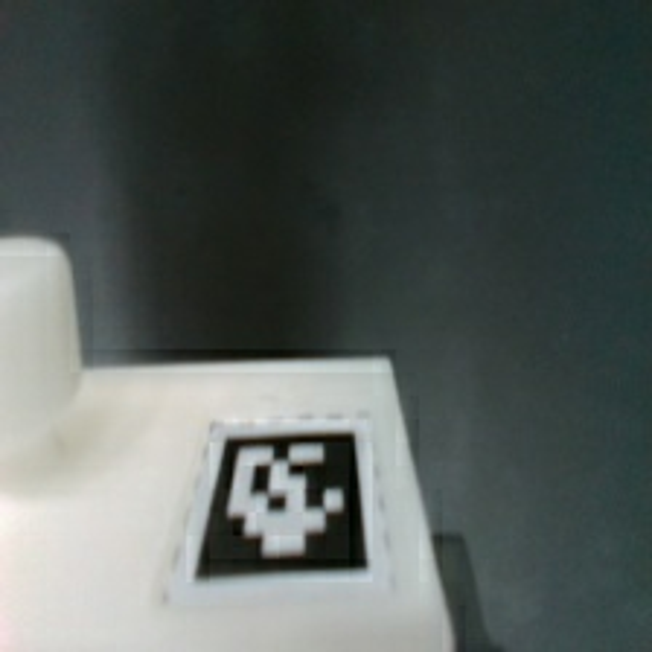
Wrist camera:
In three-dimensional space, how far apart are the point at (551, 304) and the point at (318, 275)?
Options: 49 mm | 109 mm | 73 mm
73 mm
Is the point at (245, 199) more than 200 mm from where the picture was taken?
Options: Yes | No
No
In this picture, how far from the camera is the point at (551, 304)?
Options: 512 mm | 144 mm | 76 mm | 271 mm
144 mm
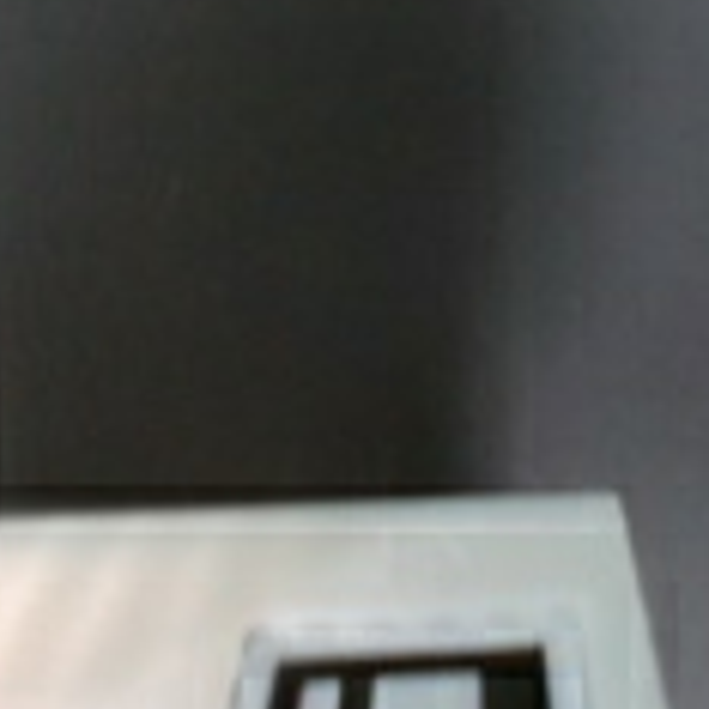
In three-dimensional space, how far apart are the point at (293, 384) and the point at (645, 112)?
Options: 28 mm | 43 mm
43 mm
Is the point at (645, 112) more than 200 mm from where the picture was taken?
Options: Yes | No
No
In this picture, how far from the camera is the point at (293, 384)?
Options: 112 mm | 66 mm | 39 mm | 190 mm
112 mm
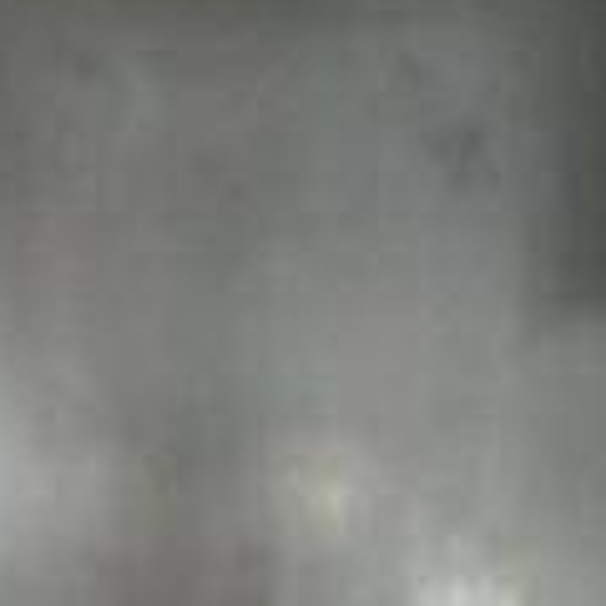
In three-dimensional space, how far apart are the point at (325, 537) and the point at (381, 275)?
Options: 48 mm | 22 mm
22 mm
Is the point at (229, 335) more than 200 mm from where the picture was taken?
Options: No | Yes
No
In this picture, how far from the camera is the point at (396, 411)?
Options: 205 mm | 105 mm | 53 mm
105 mm
